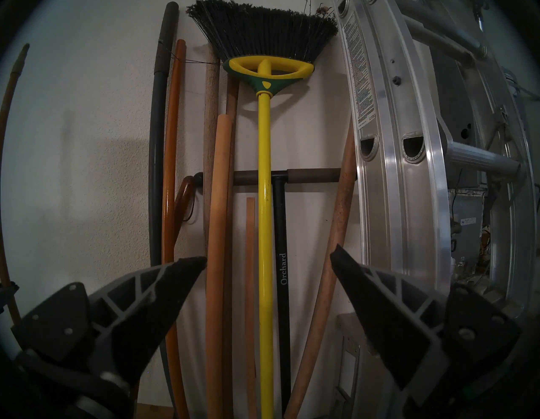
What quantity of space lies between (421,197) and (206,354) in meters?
0.430

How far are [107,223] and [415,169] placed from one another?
62.8 cm

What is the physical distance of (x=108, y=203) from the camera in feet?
1.491

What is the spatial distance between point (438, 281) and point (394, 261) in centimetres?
6.6

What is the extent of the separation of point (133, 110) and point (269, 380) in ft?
2.118

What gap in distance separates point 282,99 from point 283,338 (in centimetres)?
60.7

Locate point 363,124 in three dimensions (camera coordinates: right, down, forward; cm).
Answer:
(15.2, -13.7, 31.8)

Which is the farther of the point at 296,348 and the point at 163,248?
the point at 296,348

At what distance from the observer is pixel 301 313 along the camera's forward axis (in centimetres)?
55.6

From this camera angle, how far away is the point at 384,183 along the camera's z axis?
0.906ft

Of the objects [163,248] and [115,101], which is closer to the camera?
[163,248]

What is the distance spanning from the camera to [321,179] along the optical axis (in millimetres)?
481

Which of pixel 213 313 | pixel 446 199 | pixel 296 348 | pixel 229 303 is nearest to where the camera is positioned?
pixel 446 199

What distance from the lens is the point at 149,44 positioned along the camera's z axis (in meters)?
0.438

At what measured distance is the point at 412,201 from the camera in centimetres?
25.4

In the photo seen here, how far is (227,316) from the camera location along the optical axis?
1.285ft

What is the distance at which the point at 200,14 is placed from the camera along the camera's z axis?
1.172 feet

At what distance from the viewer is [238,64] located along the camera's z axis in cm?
37.2

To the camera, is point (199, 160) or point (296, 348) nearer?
point (199, 160)

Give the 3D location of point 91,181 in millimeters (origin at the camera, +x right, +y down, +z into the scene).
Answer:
(-438, -68, 443)

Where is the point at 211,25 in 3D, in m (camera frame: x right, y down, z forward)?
(-0.118, -0.372, 0.354)

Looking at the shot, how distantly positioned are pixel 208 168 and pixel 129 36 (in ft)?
1.468

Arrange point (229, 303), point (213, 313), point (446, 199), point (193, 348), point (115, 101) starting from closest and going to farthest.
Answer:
point (446, 199) → point (213, 313) → point (229, 303) → point (115, 101) → point (193, 348)
